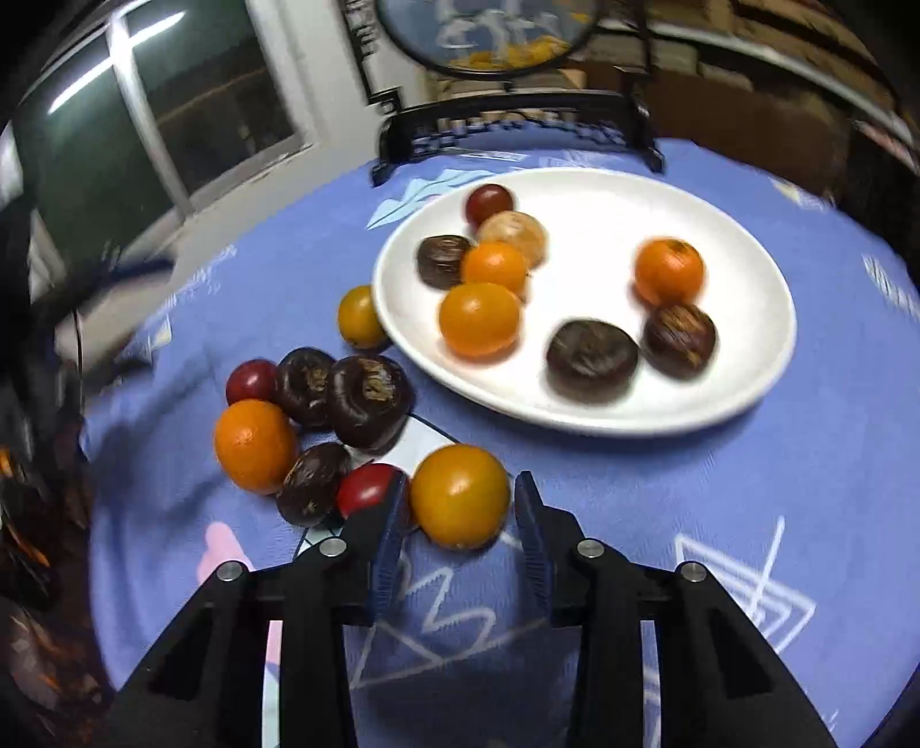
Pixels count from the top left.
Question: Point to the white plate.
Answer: (765, 369)

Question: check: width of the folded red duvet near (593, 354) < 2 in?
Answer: This image doesn't seem to have a folded red duvet in it.

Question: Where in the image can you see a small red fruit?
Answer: (368, 489)

